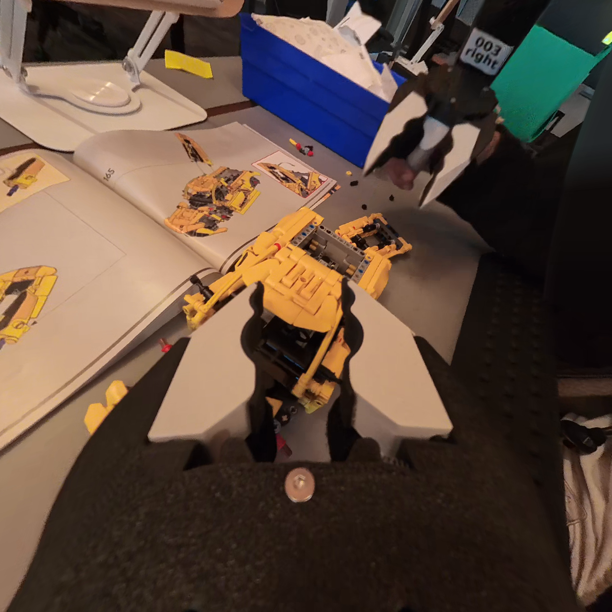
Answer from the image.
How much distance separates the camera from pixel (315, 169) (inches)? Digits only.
16.1
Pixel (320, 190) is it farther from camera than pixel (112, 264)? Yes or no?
Yes.
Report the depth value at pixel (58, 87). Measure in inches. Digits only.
12.3
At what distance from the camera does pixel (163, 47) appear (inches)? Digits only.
80.6
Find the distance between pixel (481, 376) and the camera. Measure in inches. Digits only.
9.8
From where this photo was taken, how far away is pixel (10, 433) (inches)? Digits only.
5.5
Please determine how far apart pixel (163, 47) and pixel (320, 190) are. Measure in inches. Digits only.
109.2
